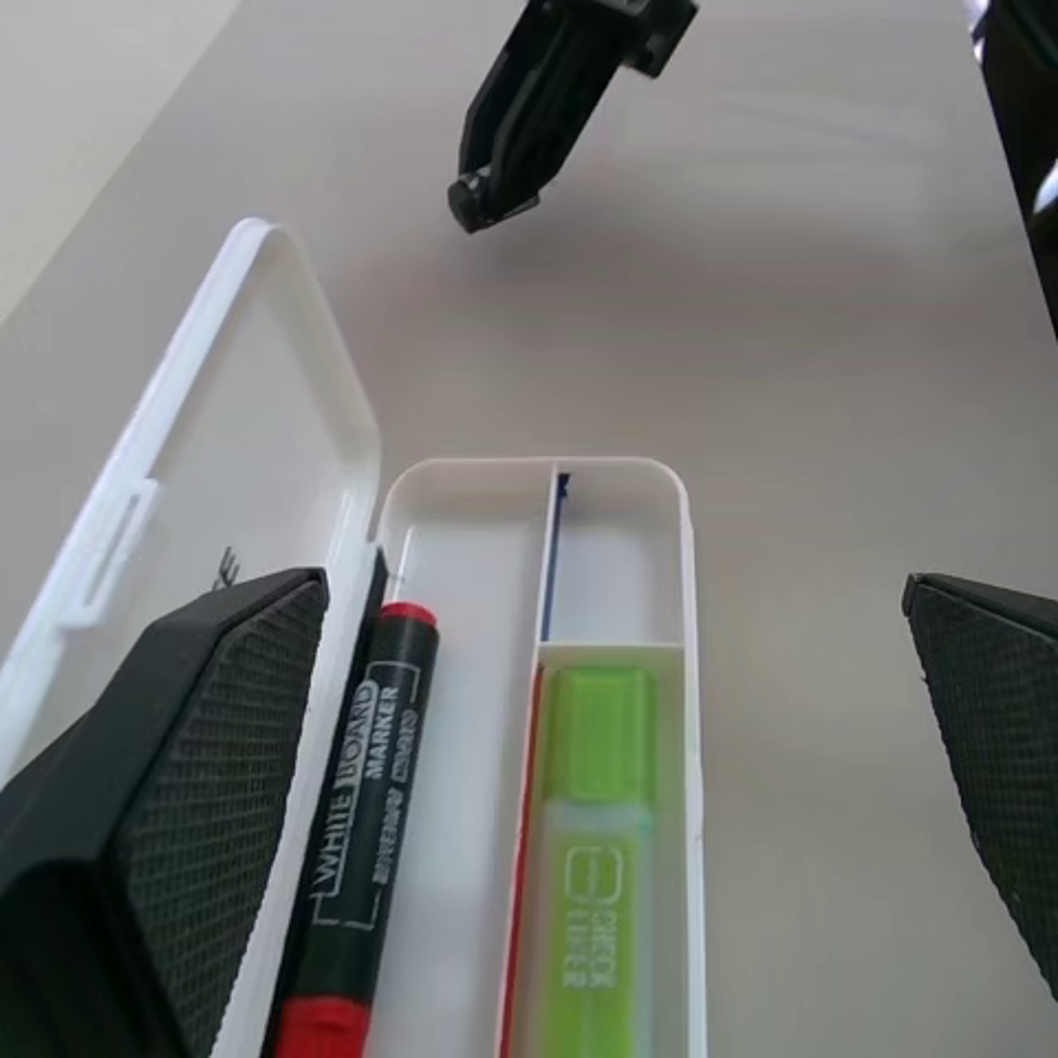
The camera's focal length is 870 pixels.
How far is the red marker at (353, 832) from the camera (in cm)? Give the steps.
Physical size ≈ 1.7 cm
Edges: (318, 826), (400, 840)
Size in the image = √((400 - 318)² + (840 - 826)²) = 83 px
Depth = focal length · physical size / size in the image = 870 · 1.7 / 83 = 17.8 cm
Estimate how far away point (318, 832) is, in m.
0.180
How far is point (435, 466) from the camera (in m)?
0.256
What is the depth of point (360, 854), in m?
0.175
